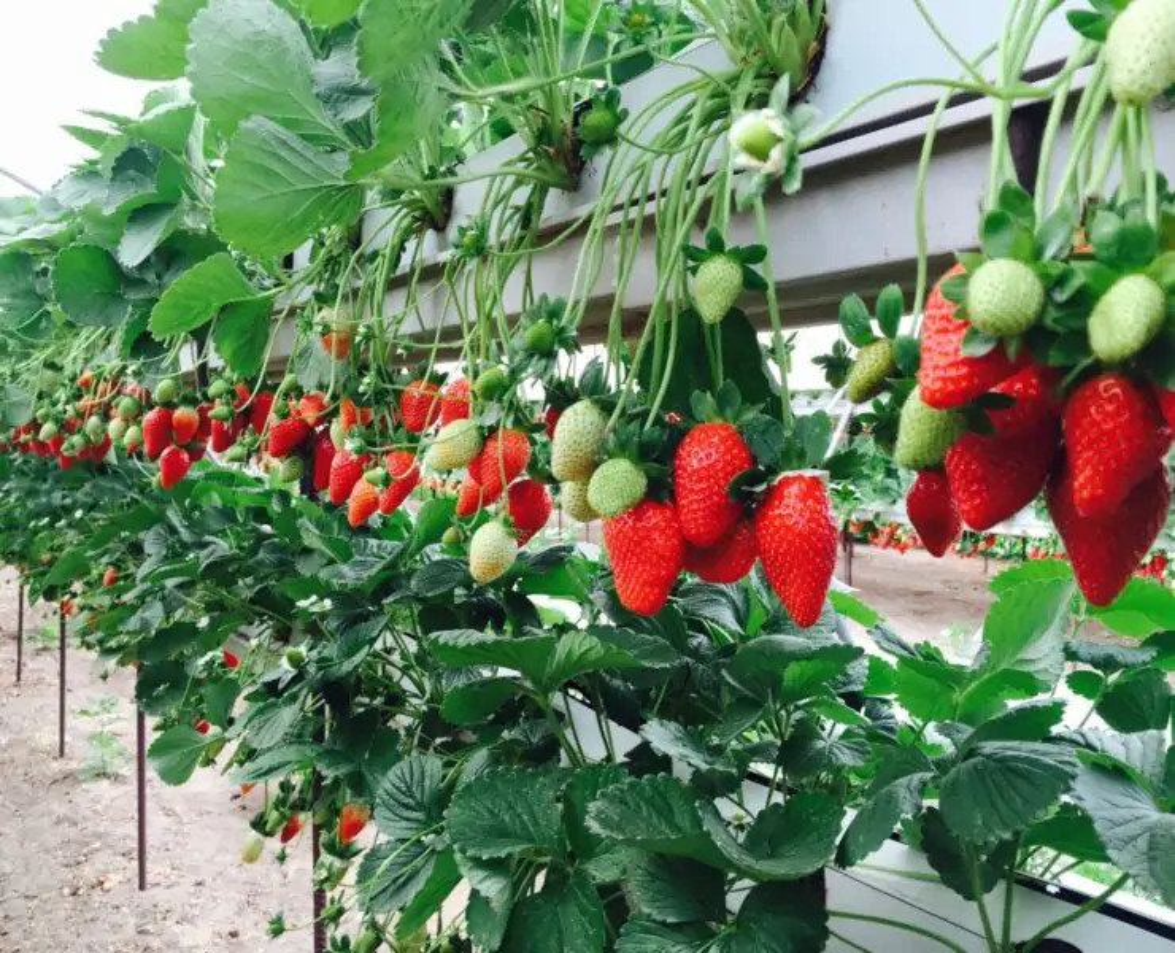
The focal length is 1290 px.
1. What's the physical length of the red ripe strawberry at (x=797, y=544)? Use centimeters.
about 5.5 centimetres
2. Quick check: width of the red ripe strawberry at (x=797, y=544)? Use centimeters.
about 2.8 centimetres
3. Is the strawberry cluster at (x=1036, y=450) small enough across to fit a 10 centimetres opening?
yes
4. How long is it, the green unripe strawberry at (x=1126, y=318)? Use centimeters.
about 2.3 centimetres
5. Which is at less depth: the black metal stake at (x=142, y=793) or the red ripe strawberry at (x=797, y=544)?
the red ripe strawberry
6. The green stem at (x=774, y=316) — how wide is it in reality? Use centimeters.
about 0.4 centimetres
